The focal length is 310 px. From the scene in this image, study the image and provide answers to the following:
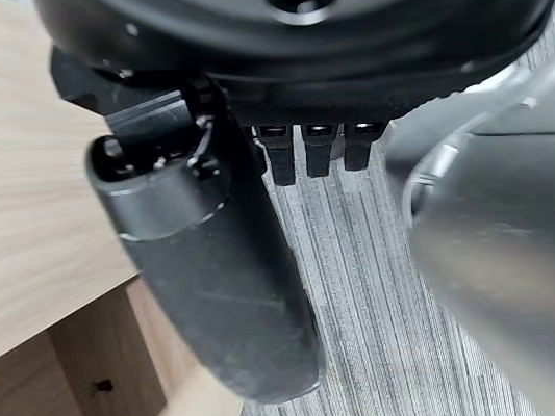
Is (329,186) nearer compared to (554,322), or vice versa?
(554,322)

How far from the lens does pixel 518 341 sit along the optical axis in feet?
0.29

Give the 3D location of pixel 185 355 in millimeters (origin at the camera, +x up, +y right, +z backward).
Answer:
(-227, -141, -493)

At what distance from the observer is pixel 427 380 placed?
664mm

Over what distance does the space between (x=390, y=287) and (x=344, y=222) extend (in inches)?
6.45

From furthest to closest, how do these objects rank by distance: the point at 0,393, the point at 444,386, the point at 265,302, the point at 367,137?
the point at 444,386
the point at 0,393
the point at 367,137
the point at 265,302

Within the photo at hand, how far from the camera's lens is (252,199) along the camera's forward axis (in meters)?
0.06

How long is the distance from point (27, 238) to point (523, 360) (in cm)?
39.5

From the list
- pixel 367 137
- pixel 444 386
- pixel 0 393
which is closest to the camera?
pixel 367 137

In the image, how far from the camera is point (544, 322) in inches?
3.21

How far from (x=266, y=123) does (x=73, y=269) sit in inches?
14.60

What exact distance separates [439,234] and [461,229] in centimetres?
1.0

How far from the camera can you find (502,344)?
96mm

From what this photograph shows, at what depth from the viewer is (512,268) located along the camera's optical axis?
8.9cm

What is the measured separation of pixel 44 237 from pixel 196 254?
357mm

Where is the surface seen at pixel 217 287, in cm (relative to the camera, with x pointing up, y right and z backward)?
(-1.7, -1.3, -6.7)

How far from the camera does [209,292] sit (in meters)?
0.07

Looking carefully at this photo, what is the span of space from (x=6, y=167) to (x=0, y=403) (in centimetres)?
38.9

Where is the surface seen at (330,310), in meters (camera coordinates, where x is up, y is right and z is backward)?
(-0.214, 0.111, -0.658)

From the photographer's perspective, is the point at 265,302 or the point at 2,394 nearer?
the point at 265,302

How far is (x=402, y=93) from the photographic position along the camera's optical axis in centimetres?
5.6

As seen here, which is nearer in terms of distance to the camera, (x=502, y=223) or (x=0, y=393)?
(x=502, y=223)

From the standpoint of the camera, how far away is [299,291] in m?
0.08
